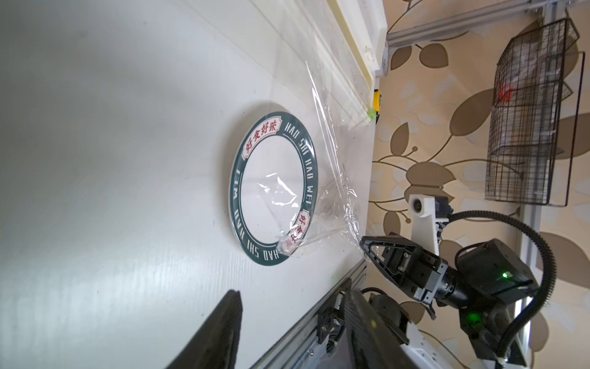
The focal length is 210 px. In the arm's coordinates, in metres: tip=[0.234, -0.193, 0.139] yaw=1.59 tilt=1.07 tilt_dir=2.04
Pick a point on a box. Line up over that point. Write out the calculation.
Box: pixel (366, 38)
Spot straight below the gripper: (157, 247)
Error right in the image ~ 0.248 m
Error up in the image ~ 0.234 m
Image right, in the arm's axes = (cos(yaw), sin(yaw)) = (cos(1.59), sin(1.59)) = (-0.019, 1.000)
Image up, in the arm's axes = (-sin(yaw), cos(yaw)) = (-1.000, -0.019)
Move = error right * image right + error up * image up = 0.248 * (-0.019, 1.000) + 0.234 * (-1.000, -0.019) = (-0.239, 0.244) m
Target = tip + move = (0.234, -0.193) + (-0.239, 0.244) = (-0.005, 0.051) m
Distance to move = sqrt((-0.239)**2 + 0.244**2) = 0.342 m
Lined up before moving (within 0.02 m)? 0.342 >= 0.02, so no
